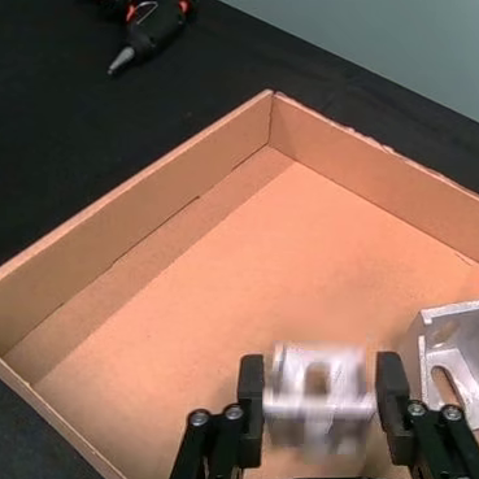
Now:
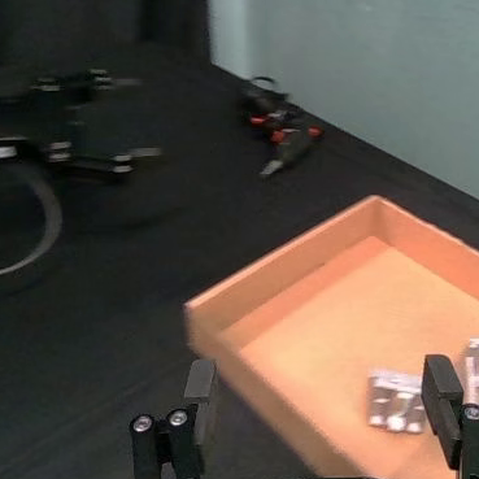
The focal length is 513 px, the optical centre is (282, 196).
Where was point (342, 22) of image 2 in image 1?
out of view
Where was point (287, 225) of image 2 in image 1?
[146, 141]
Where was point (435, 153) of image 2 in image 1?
[344, 36]
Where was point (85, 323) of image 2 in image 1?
out of view
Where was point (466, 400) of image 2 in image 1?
[418, 396]
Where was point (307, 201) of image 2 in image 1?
[175, 105]
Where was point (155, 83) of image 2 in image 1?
out of view
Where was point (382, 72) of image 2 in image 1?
out of view
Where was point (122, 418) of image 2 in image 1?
out of view
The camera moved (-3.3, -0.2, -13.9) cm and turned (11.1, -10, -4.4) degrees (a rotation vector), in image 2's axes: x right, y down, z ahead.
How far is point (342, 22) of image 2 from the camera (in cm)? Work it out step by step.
Same point in image 1: out of view, so can't triangulate
Estimated depth ≈ 93.8 cm
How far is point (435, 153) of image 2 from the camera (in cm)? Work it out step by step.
Same point in image 1: (344, 36)
Lens distortion: small
Without the rotation = (344, 36) rotated by (-11.1, 10, 4.4) degrees = (442, 145)
Shift in y = 145 - 153 = -8 px, too small to triangulate
Estimated depth ≈ 88.4 cm
